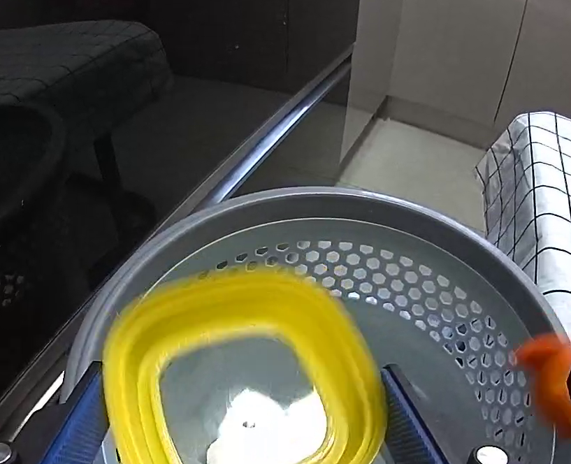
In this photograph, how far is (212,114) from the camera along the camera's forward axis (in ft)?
1.263

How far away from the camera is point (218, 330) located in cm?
12.8

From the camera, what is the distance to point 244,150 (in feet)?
1.550

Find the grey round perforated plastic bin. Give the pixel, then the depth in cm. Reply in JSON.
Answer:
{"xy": [384, 237], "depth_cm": 28.7}

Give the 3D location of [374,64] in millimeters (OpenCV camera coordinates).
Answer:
(225, -412, 988)

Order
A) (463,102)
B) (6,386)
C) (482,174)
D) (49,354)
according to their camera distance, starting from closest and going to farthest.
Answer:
(6,386) → (49,354) → (482,174) → (463,102)

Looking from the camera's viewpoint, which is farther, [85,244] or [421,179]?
[421,179]

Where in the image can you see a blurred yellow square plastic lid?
(244,397)

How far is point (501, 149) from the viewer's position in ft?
1.704

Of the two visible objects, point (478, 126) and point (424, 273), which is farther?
point (478, 126)

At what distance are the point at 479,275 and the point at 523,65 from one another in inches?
42.92

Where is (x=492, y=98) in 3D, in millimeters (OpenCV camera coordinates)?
(628, -404, 1146)

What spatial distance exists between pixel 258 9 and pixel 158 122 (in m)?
0.172

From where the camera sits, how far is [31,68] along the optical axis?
7.43 inches

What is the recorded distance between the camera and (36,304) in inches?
9.89

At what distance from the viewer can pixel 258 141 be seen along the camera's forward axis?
1.639ft

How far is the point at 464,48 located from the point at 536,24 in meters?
0.238

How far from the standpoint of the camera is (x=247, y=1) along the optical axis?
14.33 inches

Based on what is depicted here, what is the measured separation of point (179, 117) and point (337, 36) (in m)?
0.416
